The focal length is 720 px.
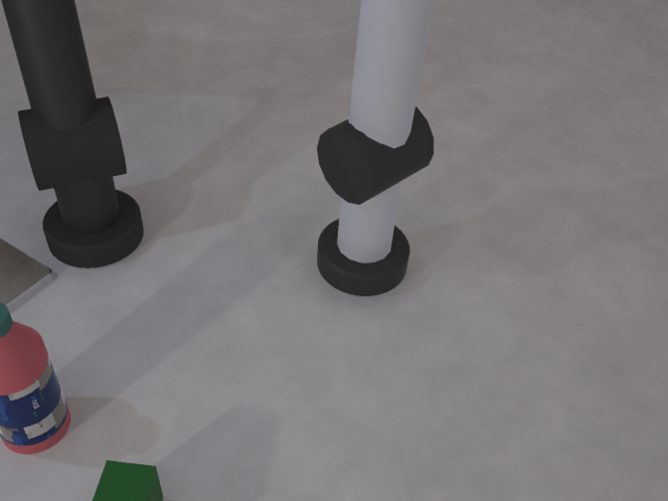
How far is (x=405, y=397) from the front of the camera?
0.720m

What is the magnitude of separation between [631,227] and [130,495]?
68.8 cm

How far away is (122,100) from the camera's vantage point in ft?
3.463

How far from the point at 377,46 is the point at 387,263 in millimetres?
268

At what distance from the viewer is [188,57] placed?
3.780 ft

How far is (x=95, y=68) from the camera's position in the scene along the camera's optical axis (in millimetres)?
1113

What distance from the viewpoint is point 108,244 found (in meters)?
0.801

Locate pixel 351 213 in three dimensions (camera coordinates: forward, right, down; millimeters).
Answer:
(758, 19, -40)

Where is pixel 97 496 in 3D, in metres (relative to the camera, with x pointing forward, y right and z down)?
(0.571, -0.187, 0.195)

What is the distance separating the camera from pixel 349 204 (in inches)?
29.65

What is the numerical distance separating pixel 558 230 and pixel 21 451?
65.9cm

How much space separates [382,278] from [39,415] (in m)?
0.369

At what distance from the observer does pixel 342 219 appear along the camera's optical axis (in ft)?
2.558

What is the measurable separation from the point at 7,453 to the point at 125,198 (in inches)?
12.65

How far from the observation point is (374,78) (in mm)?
635

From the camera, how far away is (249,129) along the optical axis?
40.29 inches

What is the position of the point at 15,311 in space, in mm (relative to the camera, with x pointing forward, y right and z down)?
(769, -340, 65)
